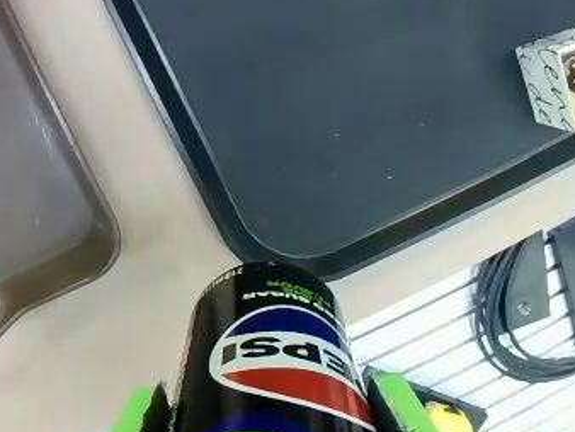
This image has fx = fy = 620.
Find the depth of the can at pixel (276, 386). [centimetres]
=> Its depth is about 13.0 cm.
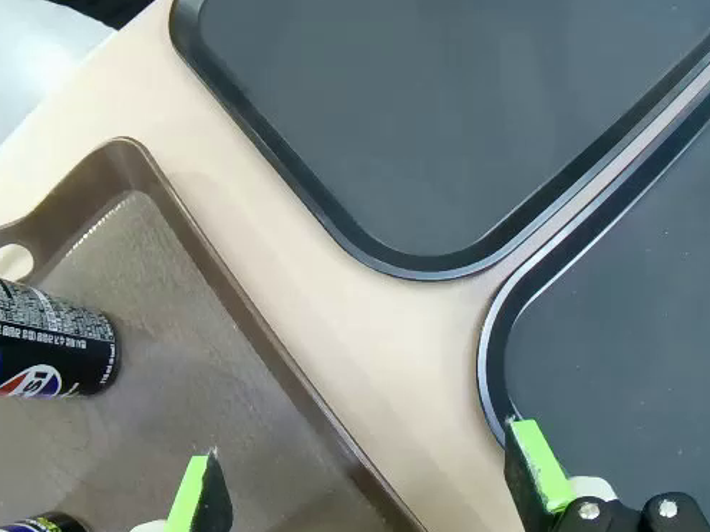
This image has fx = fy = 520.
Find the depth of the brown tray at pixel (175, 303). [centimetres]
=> Its depth is about 25.9 cm.
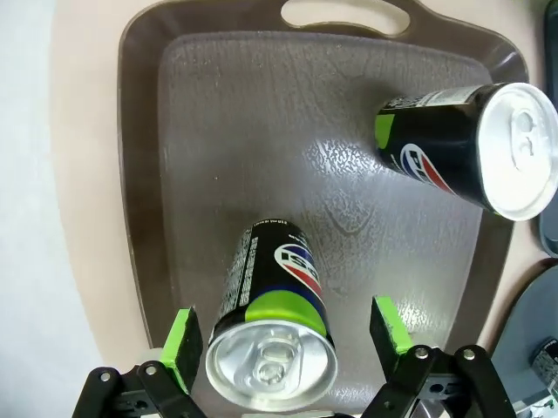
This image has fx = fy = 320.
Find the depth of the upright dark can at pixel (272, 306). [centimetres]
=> Its depth is about 11.5 cm.
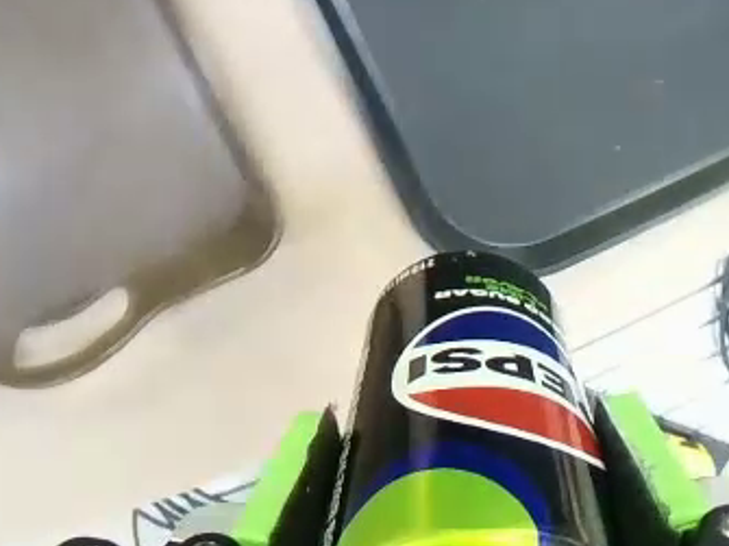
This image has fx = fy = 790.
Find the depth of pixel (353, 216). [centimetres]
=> Its depth is about 39.1 cm.
